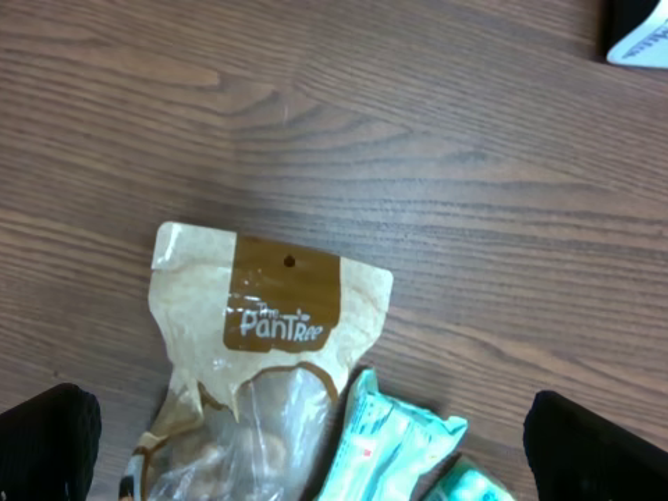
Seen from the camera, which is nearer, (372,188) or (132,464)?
(132,464)

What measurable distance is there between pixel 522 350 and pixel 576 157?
13.9 centimetres

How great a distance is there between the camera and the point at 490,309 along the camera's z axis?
0.32 metres

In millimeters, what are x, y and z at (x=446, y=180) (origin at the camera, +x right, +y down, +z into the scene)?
(76, -48, 313)

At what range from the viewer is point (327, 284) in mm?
275

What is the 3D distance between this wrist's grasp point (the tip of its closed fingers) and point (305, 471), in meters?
0.22

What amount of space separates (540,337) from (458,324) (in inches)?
2.38

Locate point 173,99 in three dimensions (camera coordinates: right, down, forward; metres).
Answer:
(-0.105, -0.099, 0.290)

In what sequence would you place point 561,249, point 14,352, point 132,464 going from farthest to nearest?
point 561,249, point 14,352, point 132,464

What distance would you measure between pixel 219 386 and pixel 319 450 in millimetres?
89

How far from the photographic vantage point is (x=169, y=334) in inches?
9.74

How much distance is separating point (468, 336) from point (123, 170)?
25.8cm

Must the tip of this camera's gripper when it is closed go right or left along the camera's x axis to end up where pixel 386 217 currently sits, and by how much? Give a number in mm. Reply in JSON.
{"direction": "right", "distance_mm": 41}

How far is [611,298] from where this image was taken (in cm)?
33.0

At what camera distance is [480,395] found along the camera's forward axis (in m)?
0.32

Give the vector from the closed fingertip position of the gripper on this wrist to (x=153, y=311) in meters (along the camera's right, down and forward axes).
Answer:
(-0.094, 0.000, 0.150)

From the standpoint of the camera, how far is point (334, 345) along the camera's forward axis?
0.915 ft

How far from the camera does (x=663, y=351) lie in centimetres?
33.6

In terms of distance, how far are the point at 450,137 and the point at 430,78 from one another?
4.1 cm

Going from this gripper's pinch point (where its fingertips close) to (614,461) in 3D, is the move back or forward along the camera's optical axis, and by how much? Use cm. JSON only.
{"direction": "back", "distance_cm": 2.3}

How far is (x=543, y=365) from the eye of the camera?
0.33 meters

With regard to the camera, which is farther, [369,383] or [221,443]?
[369,383]

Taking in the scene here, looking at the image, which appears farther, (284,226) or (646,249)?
(646,249)

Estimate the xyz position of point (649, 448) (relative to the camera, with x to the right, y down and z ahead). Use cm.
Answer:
(4.8, 3.0, 7.2)

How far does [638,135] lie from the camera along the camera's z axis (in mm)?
328

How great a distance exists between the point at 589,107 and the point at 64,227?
36.5 cm

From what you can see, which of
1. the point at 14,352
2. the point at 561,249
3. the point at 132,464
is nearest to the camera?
the point at 132,464
